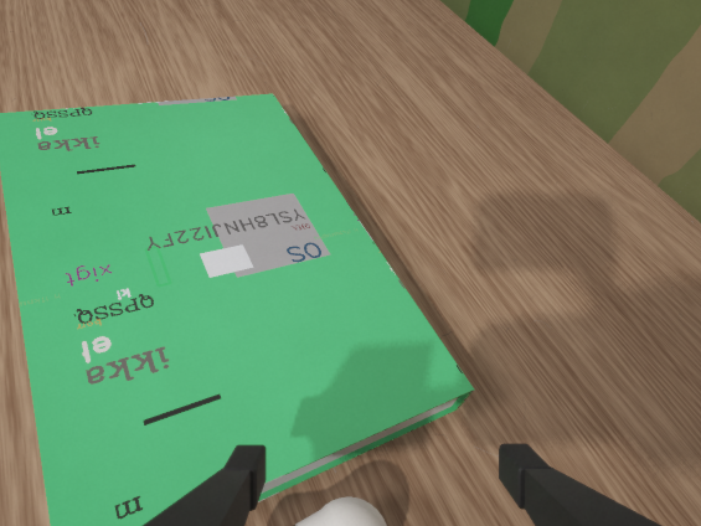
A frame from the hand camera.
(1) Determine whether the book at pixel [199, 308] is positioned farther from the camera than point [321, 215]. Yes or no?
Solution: no
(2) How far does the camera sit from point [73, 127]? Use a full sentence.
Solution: From the lens, point [73, 127] is about 23.9 cm away.
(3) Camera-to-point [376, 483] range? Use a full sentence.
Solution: The distance between the lens and point [376, 483] is 17.6 cm.
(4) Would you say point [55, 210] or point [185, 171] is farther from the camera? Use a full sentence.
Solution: Given point [55, 210] and point [185, 171], the farther one from the lens is point [185, 171].
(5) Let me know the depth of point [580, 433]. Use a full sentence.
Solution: The camera depth at point [580, 433] is 20.8 cm.
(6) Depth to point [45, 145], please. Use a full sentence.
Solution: By my estimate, point [45, 145] is 22.7 cm from the camera.
